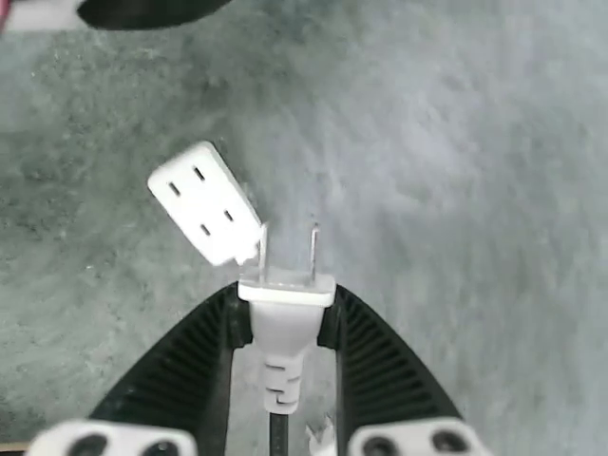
[request] Which object, the white outlet block at pixel (205, 201) or the white two-prong plug at pixel (284, 317), has more distance to the camera? Reply in plain English.
[reply] The white outlet block is the farther one.
[request] What is the depth value of the spot at pixel (314, 295)? Reply in plain English.
[reply] About 12.1 centimeters.
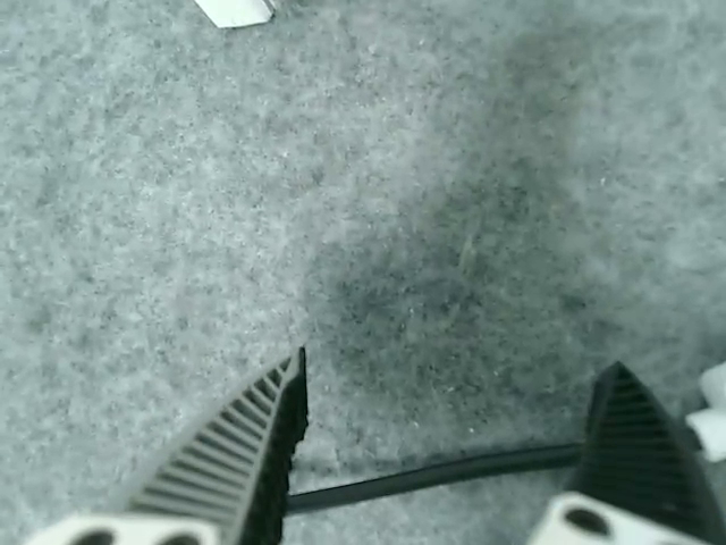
[request] Which object, the spot at pixel (40, 81) or the spot at pixel (632, 108), has more distance to the camera? Reply in plain English.
[reply] The spot at pixel (40, 81) is the farther one.
[request] What is the depth value of the spot at pixel (549, 153)? Reply in plain English.
[reply] About 14.5 centimeters.
